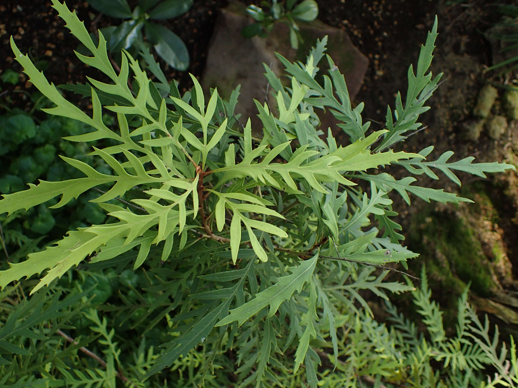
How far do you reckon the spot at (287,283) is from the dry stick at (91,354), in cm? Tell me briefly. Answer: Taking depth into account, the spot at (287,283) and the dry stick at (91,354) are 36.4cm apart.
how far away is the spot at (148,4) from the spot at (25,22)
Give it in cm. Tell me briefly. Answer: Going straight from the spot at (25,22) to the spot at (148,4) covers 22.6cm.
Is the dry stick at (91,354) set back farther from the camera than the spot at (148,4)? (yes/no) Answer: no
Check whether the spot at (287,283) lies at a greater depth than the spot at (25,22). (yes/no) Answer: no
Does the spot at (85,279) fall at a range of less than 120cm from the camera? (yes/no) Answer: yes
